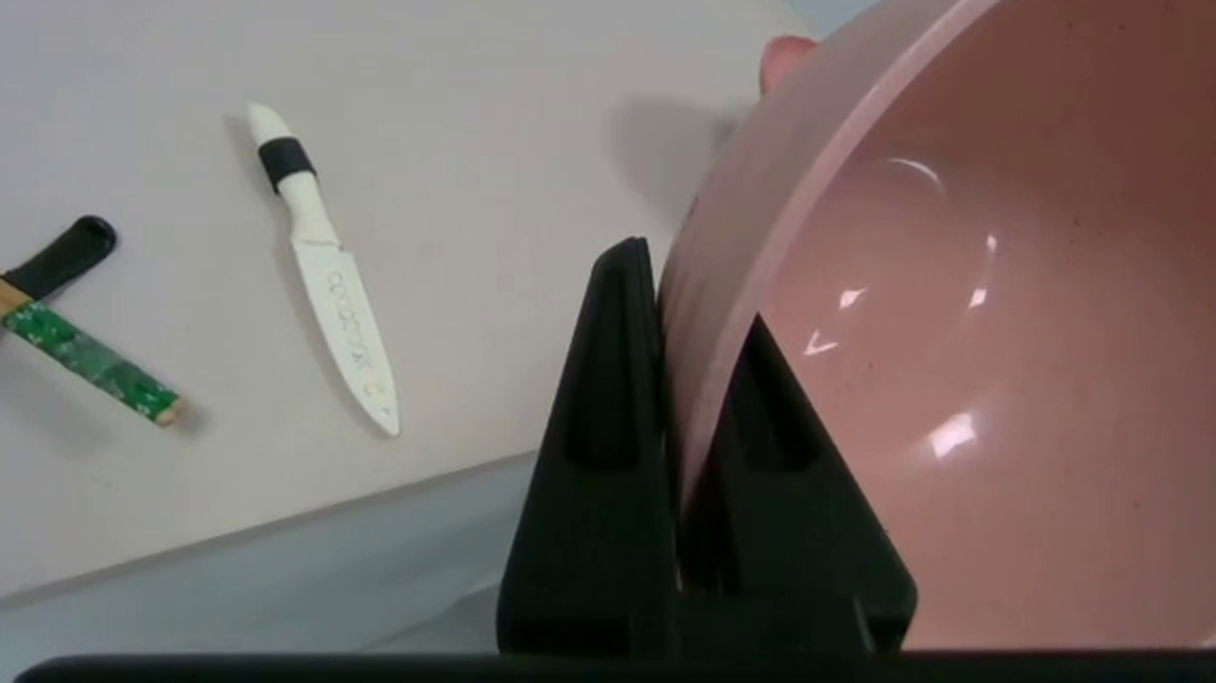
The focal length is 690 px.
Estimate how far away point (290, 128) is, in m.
0.407
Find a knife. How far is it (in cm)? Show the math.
Position in the image: (330, 275)
Endpoints: (301, 277), (351, 259)
Size in pixels = sqrt((351 - 301)**2 + (277 - 259)**2) = 53 px
Physical size ~ 2.6 cm
Depth = focal length * physical size / size in pixels = 690 * 2.6 / 53 = 33.8 cm
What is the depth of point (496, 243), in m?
0.421
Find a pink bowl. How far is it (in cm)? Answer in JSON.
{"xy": [991, 215], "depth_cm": 15.8}
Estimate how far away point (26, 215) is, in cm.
30.9
